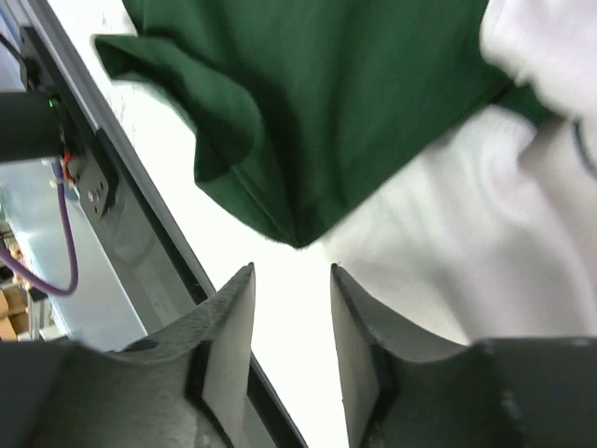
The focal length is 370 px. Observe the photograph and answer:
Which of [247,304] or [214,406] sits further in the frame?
[247,304]

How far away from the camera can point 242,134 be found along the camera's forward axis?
0.524ft

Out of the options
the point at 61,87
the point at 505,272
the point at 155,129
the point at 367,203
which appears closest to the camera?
the point at 505,272

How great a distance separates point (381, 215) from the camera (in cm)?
14.8

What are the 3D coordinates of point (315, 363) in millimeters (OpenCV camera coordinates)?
(11, 77, 203)

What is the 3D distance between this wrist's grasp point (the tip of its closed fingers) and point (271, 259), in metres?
0.056

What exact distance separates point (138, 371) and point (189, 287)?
25.3 cm

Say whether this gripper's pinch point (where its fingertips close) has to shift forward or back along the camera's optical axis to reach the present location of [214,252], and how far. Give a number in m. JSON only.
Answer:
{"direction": "forward", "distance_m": 0.096}

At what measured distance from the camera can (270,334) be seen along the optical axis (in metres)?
0.226

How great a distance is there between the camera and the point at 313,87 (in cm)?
13.4

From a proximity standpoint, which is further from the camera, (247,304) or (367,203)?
(367,203)

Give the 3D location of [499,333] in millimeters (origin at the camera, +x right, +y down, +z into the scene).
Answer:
(72, 38, 128)

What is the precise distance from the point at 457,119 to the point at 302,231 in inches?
3.22

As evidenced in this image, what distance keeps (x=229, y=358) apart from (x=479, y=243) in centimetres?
9.0

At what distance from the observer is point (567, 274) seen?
0.357 ft

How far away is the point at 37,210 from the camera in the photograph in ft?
1.772

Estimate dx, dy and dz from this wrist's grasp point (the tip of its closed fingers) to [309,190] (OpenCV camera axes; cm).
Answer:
(0.7, -3.5, 0.5)

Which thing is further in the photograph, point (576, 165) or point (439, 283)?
point (439, 283)

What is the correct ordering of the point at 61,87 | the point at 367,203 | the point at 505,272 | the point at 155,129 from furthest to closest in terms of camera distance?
1. the point at 61,87
2. the point at 155,129
3. the point at 367,203
4. the point at 505,272

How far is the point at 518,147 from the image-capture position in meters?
0.098

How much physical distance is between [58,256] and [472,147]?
1.924ft

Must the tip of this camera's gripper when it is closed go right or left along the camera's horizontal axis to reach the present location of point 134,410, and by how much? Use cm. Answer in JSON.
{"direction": "left", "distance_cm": 1.9}

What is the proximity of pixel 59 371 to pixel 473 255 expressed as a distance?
12.5 cm

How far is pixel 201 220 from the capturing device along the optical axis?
0.801ft

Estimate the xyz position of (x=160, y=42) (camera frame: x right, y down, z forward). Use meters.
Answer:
(-0.068, -0.091, 0.180)

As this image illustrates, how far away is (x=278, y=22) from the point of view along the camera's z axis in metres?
0.139
